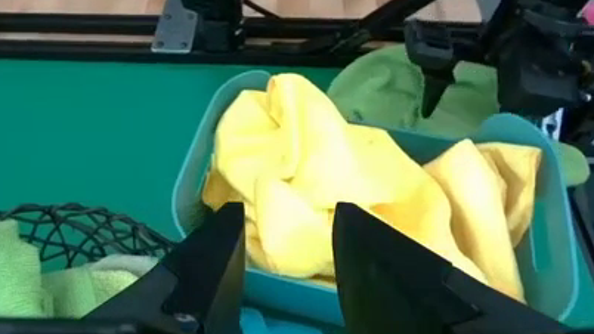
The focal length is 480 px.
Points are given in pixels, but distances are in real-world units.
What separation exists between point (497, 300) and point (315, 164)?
28.5 cm

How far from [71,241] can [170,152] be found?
0.549 feet

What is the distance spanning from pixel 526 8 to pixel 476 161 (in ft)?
0.44

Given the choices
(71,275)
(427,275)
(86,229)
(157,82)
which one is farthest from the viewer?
(157,82)

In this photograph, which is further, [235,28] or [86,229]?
[235,28]

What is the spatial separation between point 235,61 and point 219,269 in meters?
0.54

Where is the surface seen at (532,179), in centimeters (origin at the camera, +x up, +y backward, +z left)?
(-0.9, -38.3, -17.3)

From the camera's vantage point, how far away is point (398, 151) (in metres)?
0.39

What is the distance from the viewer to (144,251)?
35.2 centimetres

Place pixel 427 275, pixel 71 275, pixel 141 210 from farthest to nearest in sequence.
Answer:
pixel 141 210
pixel 71 275
pixel 427 275

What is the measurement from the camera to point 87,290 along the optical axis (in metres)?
0.28

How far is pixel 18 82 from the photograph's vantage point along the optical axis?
558mm

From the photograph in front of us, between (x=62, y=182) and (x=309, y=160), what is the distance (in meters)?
0.29

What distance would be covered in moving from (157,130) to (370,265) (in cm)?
48.1

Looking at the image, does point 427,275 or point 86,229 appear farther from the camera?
point 86,229

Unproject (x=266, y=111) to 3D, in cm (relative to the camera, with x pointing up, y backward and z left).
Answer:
(4.5, -38.5, 2.5)

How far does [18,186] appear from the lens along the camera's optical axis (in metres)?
0.47

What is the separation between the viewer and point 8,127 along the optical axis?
518 millimetres

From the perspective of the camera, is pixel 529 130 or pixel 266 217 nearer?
pixel 266 217

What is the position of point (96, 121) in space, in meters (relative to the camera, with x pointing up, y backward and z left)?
(0.052, -0.530, 0.234)

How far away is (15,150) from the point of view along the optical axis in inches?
19.74

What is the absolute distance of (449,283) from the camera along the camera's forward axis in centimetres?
7.2

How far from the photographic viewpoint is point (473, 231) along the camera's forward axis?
35.8 centimetres
